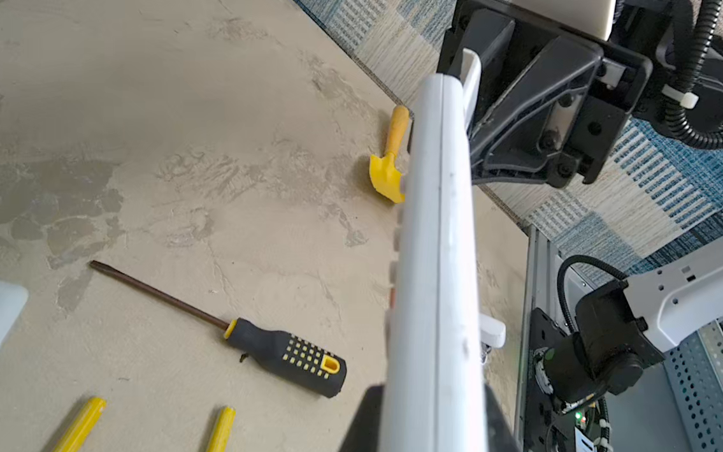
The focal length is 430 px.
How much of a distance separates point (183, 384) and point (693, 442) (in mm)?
741

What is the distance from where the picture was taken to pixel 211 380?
1.077 ft

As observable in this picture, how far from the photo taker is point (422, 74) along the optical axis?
0.726m

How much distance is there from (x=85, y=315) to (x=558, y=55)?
1.032ft

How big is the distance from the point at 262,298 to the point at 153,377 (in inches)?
3.63

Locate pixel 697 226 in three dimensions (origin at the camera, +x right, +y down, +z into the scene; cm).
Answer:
(56.8, 0.2, 65.1)

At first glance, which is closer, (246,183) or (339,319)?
(339,319)

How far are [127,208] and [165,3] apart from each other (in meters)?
0.287

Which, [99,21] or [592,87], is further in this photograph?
[99,21]

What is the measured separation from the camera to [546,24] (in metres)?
0.183

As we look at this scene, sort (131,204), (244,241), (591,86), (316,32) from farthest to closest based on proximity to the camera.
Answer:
(316,32)
(244,241)
(131,204)
(591,86)

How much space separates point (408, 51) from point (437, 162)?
67.5 cm

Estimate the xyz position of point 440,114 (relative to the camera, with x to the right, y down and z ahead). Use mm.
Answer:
(22, -30, 116)

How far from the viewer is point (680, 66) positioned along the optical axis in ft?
0.713

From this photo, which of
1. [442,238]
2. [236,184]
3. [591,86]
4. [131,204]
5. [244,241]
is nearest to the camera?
[442,238]

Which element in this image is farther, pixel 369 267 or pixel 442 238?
pixel 369 267

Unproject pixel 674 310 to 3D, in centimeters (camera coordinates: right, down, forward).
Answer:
(31.0, 7.9, 39.5)

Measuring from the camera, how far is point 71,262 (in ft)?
1.048

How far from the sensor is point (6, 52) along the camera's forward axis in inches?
14.63

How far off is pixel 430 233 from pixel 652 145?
71.4cm

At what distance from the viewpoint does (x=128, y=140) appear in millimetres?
391

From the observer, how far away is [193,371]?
12.83 inches

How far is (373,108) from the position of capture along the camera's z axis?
0.665 m
